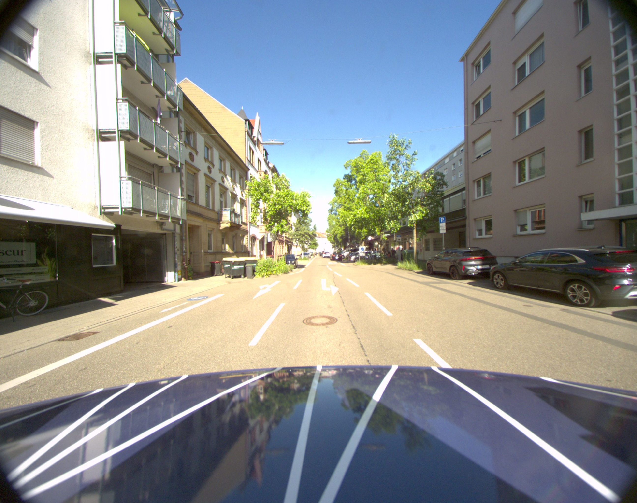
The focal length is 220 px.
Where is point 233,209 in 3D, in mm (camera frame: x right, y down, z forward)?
(-7033, -3596, 18184)

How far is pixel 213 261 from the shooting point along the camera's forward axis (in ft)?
55.0

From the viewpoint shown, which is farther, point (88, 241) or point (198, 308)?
point (88, 241)

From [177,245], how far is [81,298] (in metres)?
5.56

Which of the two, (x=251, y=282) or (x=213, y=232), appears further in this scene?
(x=213, y=232)

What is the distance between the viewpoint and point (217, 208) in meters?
17.7

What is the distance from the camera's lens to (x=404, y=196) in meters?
19.4

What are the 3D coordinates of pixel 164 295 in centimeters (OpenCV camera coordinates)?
(-674, 179, 968)

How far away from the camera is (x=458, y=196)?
21.4 meters

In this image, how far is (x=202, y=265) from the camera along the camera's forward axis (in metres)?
15.2

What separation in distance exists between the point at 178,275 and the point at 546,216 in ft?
63.5

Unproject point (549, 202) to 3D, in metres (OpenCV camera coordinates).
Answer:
(10.98, -2.46, 10.68)

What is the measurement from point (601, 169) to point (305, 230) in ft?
112

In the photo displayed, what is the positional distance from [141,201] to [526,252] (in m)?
18.4

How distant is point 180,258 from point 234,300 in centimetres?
673

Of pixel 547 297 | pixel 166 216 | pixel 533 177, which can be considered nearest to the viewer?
pixel 547 297

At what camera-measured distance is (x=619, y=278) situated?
5.10m

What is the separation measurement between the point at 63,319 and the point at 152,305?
209 centimetres

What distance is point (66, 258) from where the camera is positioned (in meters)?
7.23

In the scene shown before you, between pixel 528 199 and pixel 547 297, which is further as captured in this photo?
pixel 528 199

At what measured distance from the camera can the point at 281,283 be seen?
12390 mm

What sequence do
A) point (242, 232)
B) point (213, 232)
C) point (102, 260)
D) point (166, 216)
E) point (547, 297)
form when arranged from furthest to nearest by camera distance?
point (242, 232)
point (213, 232)
point (166, 216)
point (102, 260)
point (547, 297)

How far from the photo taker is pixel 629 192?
7958mm
